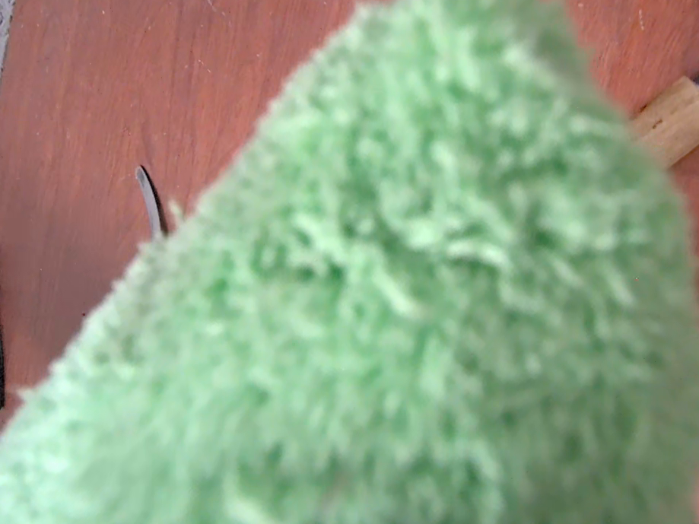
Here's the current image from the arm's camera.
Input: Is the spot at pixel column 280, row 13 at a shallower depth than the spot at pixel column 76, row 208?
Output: yes
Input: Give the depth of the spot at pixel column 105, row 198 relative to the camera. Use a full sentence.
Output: The spot at pixel column 105, row 198 sits 43.8 centimeters from the camera.
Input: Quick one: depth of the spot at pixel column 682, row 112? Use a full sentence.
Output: Measured from the camera, the spot at pixel column 682, row 112 is 14.7 centimeters away.
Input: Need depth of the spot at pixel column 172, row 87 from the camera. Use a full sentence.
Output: From the viewpoint of this photo, the spot at pixel column 172, row 87 is 37.3 centimeters away.
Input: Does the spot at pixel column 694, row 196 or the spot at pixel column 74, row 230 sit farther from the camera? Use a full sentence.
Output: From the camera's viewpoint, the farther of the spot at pixel column 694, row 196 and the spot at pixel column 74, row 230 is the spot at pixel column 74, row 230.
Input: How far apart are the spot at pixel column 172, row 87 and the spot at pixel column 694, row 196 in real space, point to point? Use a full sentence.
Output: The distance from the spot at pixel column 172, row 87 to the spot at pixel column 694, row 196 is 33.4 centimeters.
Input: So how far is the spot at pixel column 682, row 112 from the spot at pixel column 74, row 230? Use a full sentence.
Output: The real-world distance between the spot at pixel column 682, row 112 and the spot at pixel column 74, row 230 is approximately 46.1 centimeters.
